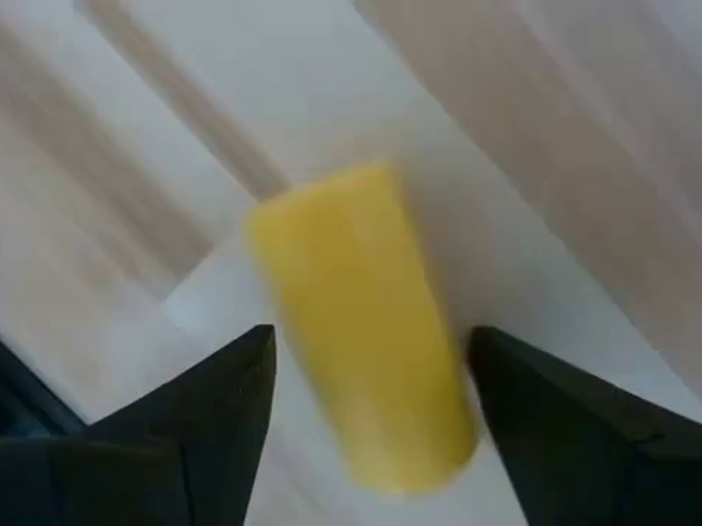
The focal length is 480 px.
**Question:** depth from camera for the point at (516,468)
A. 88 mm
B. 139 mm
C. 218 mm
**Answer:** A

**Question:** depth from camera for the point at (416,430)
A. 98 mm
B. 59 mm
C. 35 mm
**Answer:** A

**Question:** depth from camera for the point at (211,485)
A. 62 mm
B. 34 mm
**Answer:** A

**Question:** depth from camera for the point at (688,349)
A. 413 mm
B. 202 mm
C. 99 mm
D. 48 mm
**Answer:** C

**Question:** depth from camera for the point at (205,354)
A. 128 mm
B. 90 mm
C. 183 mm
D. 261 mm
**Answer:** A

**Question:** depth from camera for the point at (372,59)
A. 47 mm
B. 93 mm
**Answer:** B

